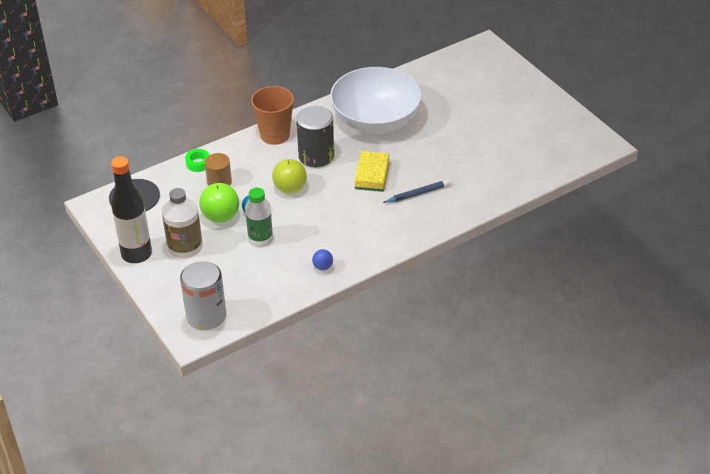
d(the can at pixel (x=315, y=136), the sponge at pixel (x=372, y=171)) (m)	0.13
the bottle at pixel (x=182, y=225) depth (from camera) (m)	2.44
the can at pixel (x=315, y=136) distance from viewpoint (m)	2.62
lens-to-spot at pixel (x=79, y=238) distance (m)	3.54
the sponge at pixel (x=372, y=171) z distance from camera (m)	2.63
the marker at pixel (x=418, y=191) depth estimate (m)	2.61
